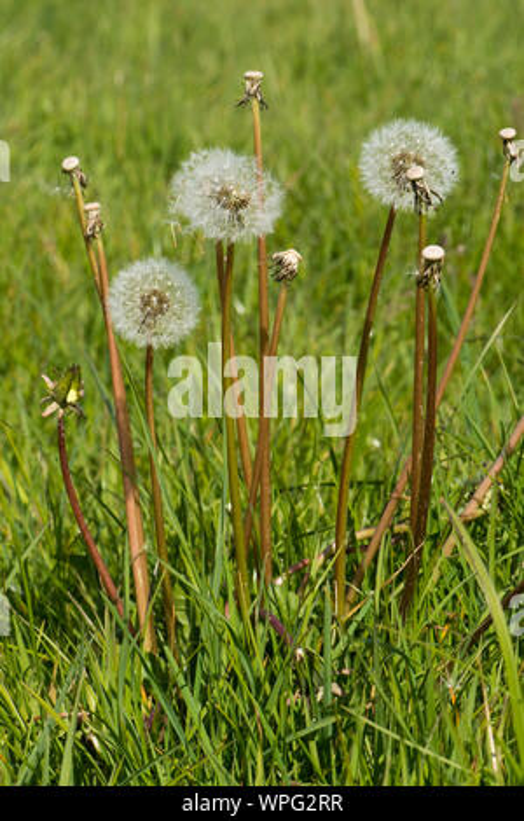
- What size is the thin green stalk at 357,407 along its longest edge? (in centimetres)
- 17 centimetres
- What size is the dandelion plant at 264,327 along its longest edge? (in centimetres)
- 20 centimetres
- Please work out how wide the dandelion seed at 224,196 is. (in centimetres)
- 5 centimetres
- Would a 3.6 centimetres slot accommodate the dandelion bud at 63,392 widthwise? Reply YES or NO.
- YES
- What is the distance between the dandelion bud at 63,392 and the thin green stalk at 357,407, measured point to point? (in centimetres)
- 12 centimetres
